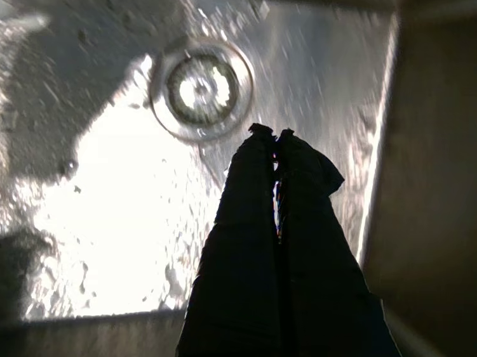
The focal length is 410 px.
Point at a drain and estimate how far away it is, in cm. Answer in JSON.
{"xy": [202, 80], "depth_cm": 46.9}
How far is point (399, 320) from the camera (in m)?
0.509
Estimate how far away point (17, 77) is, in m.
0.408
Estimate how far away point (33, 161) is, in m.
0.432
